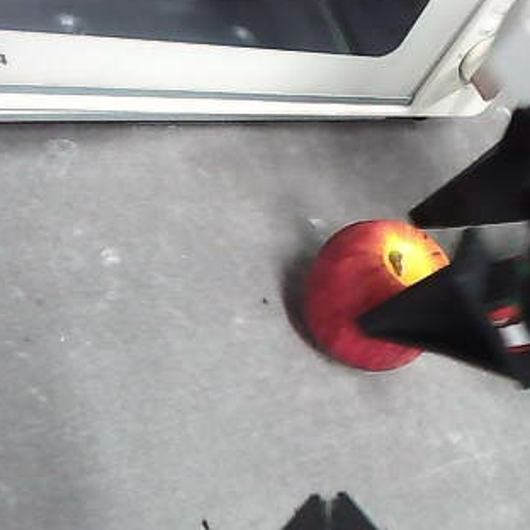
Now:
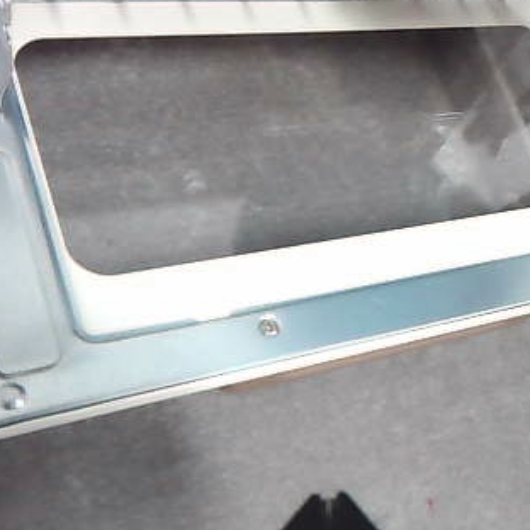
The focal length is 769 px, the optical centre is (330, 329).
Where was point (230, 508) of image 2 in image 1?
[131, 511]
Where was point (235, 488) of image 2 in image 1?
[135, 495]
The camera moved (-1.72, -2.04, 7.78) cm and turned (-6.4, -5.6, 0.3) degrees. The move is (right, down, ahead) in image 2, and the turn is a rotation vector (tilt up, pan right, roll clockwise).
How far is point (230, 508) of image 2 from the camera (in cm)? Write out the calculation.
In image 1: (131, 511)
Lens distortion: small
With the camera's turn undone = (131, 511) rotated by (6.4, 5.6, -0.3) degrees = (213, 420)
Shift in y = 420 - 508 = -88 px
Pixels from centre = 420 - 329 = 91 px
Depth = (focal length * move down - pixels from centre * move ahead) / shift = (769 * (-2.04) - 91 * 7.78) / (-88) = (-1568.76 - 707.98) / (-88) = -2276.74 / (-88) = 25.9 cm
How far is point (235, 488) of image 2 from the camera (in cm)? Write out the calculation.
In image 1: (135, 495)
Lens distortion: small
With the camera's turn undone = (135, 495) rotated by (6.4, 5.6, -0.3) degrees = (217, 405)
Shift in y = 405 - 488 = -83 px
Pixels from centre = 405 - 329 = 76 px
Depth = (focal length * move down - pixels from centre * move ahead) / shift = (769 * (-2.04) - 76 * 7.78) / (-83) = (-1568.76 - 591.28) / (-83) = -2160.04 / (-83) = 26.0 cm
